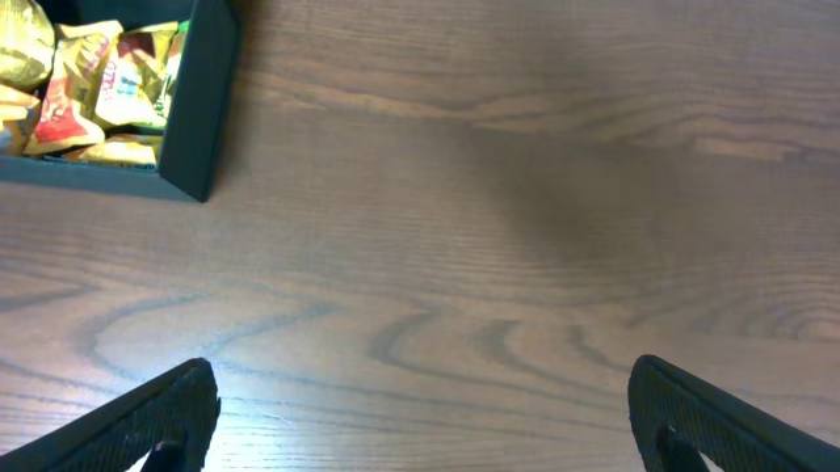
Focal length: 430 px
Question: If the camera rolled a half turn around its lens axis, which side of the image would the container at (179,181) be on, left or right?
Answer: right

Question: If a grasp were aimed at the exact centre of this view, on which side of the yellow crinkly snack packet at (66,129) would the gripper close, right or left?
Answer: right

